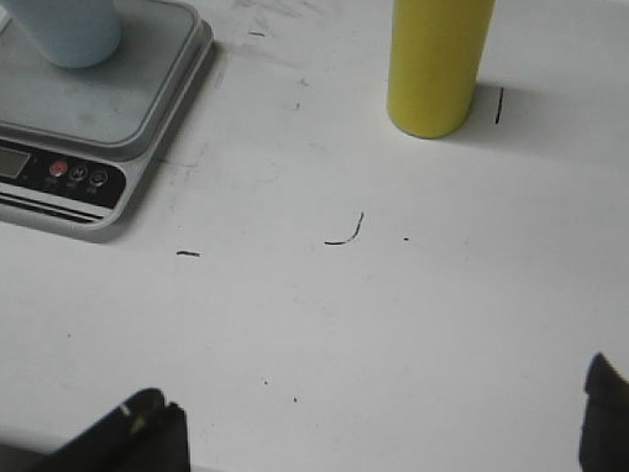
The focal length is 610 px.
Only counting the approach direction, the scale at (x=68, y=139) is forward of the fingertip plane by 31.4 cm.
The fingertips would draw level with the yellow bottle at (x=441, y=15) after a forward move of 28.7 cm.
The gap from the gripper tips to the cup at (x=68, y=19) is around 38.5 cm.
